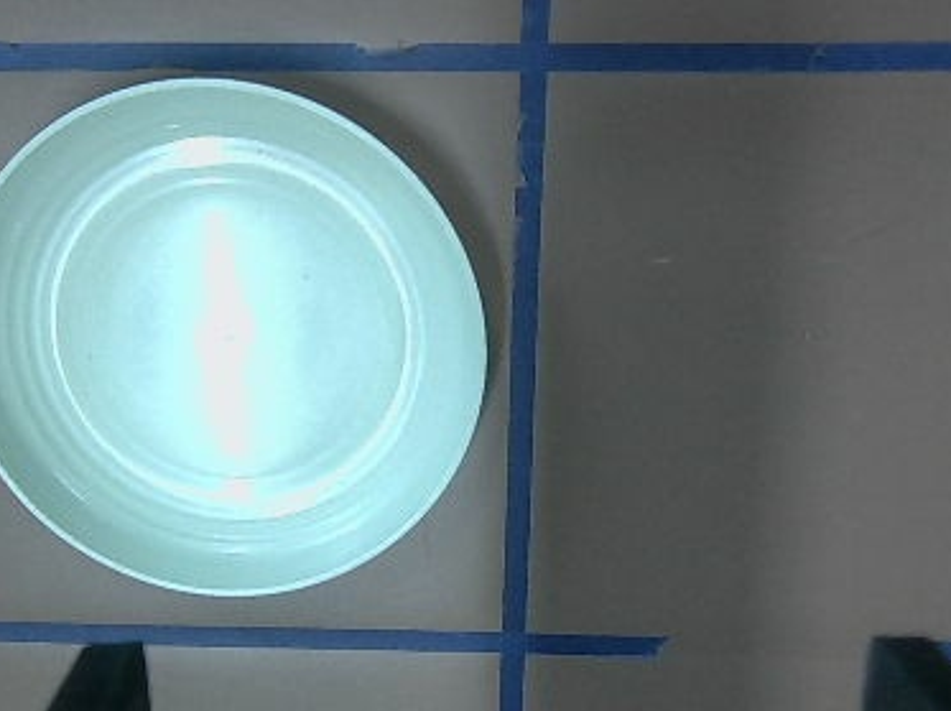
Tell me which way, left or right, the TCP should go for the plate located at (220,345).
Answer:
left
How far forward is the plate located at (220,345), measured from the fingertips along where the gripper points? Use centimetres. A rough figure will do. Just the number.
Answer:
30
